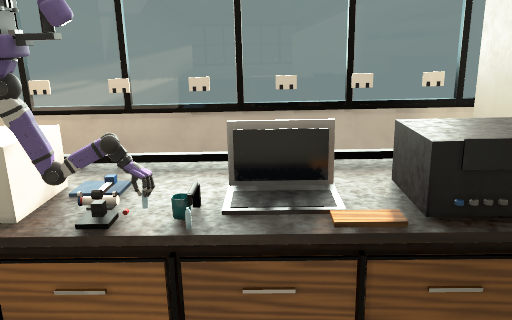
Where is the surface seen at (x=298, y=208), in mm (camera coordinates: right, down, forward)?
(189, 215, 1898)

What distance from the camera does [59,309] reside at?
6.072 feet

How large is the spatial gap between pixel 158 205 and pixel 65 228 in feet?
1.371

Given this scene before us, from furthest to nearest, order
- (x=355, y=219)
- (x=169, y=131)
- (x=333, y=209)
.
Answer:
1. (x=169, y=131)
2. (x=333, y=209)
3. (x=355, y=219)

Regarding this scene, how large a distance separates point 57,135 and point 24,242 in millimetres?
682

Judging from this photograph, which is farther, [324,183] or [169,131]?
[169,131]

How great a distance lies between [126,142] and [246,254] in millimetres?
2431

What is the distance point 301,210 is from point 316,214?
0.225ft

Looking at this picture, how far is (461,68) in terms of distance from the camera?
3635 millimetres

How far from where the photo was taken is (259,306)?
182.3 centimetres

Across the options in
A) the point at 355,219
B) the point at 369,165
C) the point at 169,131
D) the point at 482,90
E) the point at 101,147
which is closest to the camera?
the point at 101,147

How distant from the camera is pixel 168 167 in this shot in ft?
8.740

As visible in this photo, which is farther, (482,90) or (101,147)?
(482,90)

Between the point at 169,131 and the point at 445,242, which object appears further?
the point at 169,131

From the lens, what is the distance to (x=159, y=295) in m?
1.821

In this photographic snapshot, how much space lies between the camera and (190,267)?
1782 millimetres

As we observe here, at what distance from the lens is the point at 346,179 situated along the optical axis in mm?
2350

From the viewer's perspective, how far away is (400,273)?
176.6cm

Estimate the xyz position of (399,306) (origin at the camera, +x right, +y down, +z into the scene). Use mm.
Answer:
(607, 620, 1807)

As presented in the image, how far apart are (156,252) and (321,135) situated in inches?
37.82

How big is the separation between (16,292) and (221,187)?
1.040 m

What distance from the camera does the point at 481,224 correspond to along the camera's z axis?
5.717 ft

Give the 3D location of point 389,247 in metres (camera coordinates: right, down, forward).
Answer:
(0.561, 0.367, 1.794)
